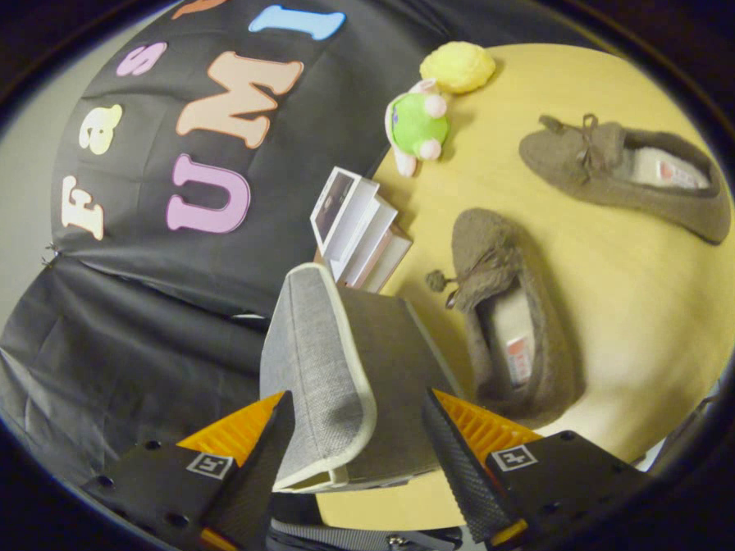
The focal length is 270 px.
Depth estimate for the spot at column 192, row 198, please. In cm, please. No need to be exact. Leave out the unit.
79
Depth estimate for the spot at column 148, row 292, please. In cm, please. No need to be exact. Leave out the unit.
80
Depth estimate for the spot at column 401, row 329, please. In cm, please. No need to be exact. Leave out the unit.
31
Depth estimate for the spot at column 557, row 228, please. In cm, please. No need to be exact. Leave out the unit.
22
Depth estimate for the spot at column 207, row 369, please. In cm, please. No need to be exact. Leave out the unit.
75
